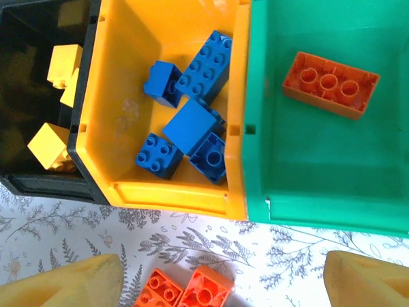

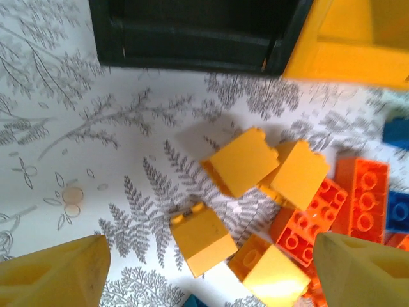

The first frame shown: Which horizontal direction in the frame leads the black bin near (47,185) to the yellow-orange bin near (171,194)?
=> right
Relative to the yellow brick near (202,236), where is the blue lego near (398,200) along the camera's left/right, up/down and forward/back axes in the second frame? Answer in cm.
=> 15.9 to the right; 1.3 up; 4.7 forward
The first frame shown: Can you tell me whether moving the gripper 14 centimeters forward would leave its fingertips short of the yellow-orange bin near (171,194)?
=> No
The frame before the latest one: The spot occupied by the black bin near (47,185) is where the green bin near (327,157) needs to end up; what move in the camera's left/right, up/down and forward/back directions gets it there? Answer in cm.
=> 24.8 to the left; 2.5 down; 3.3 forward
